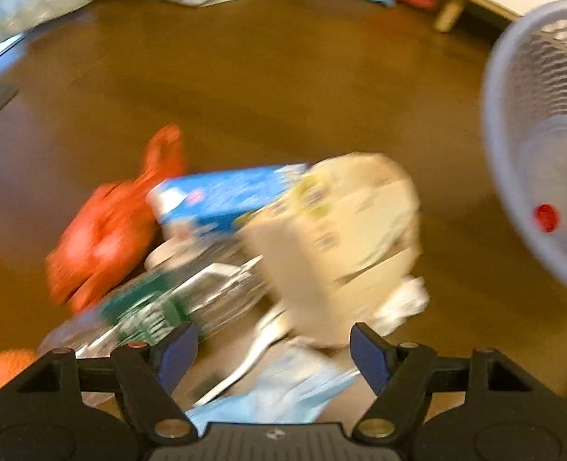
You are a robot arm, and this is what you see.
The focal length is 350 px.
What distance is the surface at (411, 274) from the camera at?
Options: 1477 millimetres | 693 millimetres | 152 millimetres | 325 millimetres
325 millimetres
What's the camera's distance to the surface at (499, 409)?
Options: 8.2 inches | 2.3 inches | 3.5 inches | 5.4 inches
2.3 inches
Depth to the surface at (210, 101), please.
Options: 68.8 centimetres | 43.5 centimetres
43.5 centimetres
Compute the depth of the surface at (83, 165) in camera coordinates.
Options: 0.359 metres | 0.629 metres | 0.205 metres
0.359 metres
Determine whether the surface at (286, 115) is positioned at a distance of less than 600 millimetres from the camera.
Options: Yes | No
Yes
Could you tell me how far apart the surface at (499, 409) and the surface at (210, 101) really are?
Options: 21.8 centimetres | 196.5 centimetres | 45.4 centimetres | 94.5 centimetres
45.4 centimetres
